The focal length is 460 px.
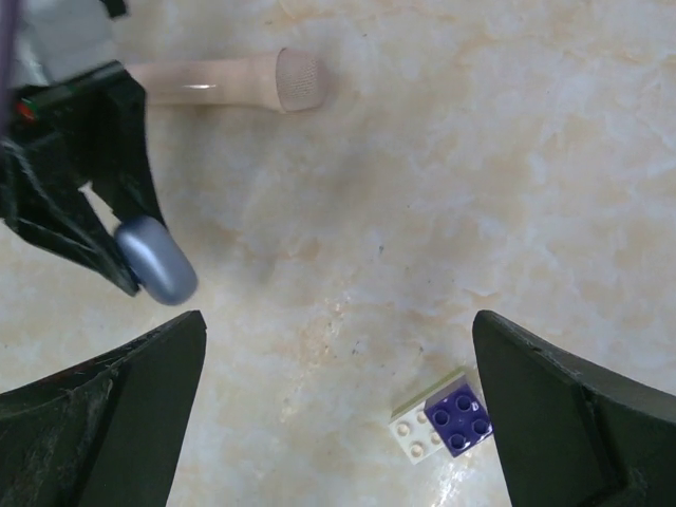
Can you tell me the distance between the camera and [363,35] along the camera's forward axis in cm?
38.3

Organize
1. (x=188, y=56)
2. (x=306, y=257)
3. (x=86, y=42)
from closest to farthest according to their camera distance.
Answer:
(x=86, y=42), (x=306, y=257), (x=188, y=56)

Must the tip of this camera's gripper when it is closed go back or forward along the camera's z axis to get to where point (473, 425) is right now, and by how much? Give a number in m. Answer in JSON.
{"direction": "forward", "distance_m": 0.114}

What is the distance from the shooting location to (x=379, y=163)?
14.58 inches

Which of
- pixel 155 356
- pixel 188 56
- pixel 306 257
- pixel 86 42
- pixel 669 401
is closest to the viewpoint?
pixel 669 401

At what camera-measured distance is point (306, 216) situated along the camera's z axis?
1.240 ft

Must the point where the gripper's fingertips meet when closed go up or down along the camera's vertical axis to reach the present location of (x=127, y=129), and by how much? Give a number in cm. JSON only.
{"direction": "up", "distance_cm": 9.2}

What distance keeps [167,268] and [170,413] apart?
0.183m

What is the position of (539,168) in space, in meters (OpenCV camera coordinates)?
(0.155, -0.065, 0.346)

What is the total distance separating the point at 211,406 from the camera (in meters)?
0.379

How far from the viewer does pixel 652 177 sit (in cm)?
33.0

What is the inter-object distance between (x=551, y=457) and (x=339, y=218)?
29.3 cm

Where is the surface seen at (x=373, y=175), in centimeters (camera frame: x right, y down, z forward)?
(2.9, -6.3, 37.0)

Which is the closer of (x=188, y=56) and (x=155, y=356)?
(x=155, y=356)

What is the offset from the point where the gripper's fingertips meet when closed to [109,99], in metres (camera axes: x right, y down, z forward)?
(-0.124, -0.105, 0.101)

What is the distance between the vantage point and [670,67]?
33.4cm

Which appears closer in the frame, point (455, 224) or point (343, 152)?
point (455, 224)

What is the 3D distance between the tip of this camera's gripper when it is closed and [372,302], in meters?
0.214

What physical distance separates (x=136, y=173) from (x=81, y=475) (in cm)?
23.4

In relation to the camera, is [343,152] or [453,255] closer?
[453,255]

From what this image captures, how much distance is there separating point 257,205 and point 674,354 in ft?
1.102

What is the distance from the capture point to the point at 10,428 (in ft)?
0.206

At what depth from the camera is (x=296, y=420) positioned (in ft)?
1.194

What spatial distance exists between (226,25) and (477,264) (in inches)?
11.88

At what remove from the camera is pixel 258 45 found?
40.1 cm

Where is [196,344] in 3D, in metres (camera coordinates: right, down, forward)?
(-0.043, 0.028, 0.139)

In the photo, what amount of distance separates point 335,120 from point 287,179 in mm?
62
